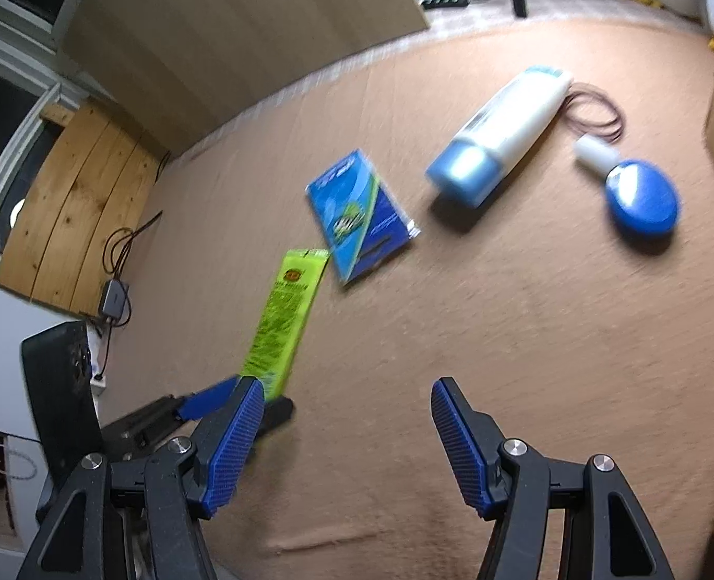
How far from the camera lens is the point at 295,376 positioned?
217 mm

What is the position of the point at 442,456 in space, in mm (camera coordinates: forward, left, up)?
(150, -46, -87)

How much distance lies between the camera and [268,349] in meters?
0.231

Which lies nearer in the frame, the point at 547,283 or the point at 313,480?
the point at 547,283

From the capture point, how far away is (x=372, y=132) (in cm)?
26.2

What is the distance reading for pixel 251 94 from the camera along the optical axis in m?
0.422

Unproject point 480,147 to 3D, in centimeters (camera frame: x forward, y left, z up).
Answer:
(16.6, -7.2, 8.3)

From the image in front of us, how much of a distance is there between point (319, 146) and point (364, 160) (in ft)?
0.250

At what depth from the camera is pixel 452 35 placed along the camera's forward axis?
26.1 centimetres

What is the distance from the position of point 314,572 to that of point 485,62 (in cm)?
42.9

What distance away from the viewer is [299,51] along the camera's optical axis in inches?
13.64

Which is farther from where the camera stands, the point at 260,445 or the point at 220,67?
the point at 220,67

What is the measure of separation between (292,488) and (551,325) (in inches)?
7.49

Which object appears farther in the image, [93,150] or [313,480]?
[93,150]

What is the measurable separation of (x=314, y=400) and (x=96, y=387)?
1.625ft

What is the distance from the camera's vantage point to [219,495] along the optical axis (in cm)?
6.5

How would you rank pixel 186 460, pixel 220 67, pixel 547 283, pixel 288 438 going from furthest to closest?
pixel 220 67
pixel 288 438
pixel 547 283
pixel 186 460

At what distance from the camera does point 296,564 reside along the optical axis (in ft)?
0.533

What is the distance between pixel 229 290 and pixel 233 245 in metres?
0.051

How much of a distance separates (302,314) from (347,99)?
0.237 metres

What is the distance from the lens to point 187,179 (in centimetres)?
47.3

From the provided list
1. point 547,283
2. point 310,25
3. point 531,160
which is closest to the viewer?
point 547,283

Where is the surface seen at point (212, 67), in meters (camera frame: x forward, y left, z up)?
(0.375, 0.219, 0.348)
